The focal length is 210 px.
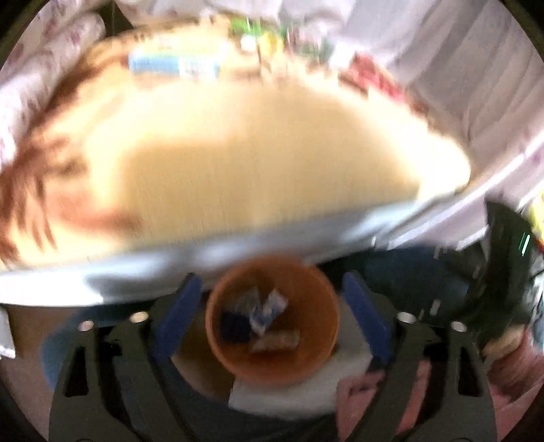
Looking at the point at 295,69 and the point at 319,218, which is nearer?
the point at 319,218

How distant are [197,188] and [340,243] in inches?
17.98

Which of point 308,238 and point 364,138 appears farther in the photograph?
point 308,238

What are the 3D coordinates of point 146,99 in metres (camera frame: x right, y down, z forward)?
(-0.125, -0.120, 0.151)

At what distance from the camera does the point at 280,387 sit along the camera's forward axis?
0.929 ft

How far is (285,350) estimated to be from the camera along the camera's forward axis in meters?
0.424

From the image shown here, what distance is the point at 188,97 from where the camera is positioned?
0.535 ft

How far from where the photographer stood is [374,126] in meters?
0.229

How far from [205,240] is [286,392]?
31.3cm

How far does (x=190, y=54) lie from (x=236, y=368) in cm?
47.3

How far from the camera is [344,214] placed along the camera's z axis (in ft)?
0.710

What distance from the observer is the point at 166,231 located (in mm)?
133

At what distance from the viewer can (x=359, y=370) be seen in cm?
30.4

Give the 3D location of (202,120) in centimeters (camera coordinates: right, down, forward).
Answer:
(-5.8, -8.2, 14.9)

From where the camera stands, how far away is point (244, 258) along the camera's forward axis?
0.359 m

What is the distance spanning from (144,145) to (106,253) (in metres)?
0.085

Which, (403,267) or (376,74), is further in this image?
(376,74)
